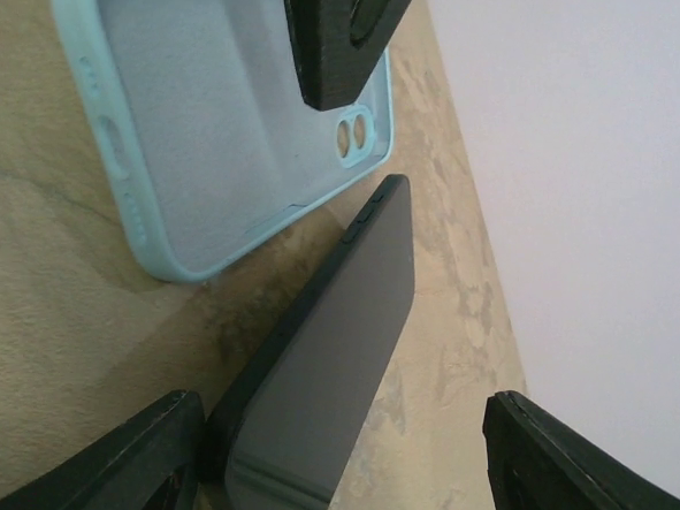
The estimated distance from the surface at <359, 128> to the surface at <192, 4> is 101 millimeters.
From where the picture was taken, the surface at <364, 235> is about 145 millimeters away.
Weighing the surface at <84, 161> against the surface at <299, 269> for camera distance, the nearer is the surface at <84, 161>.
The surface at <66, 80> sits 105 millimeters from the camera.
